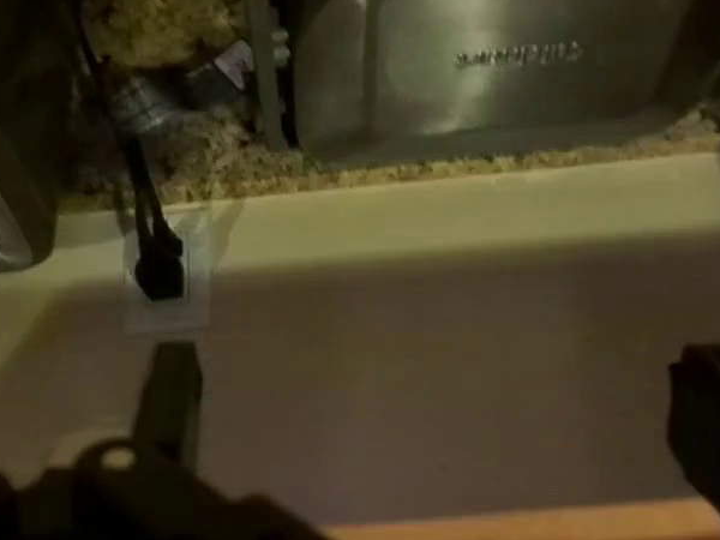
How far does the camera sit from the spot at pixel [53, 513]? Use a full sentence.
The z-distance from the camera to the spot at pixel [53, 513] is 10.8 cm.
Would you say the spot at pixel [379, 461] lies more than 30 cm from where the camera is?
yes
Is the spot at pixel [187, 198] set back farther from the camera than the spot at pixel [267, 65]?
yes
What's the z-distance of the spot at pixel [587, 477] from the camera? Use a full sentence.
The camera sees the spot at pixel [587, 477] at a depth of 60.3 cm.
